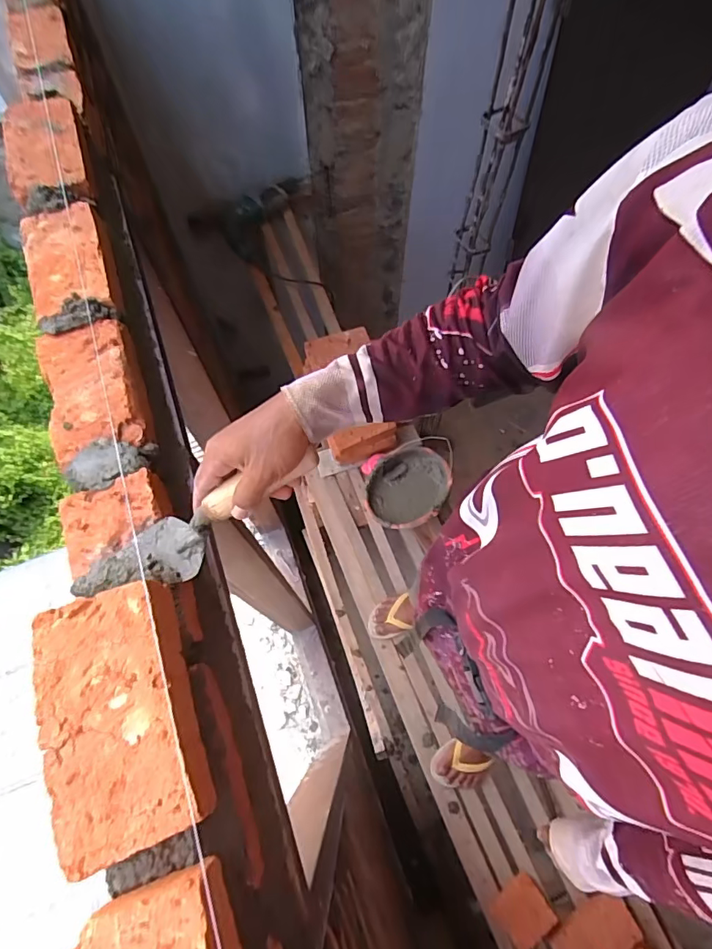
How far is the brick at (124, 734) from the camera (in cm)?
38.5
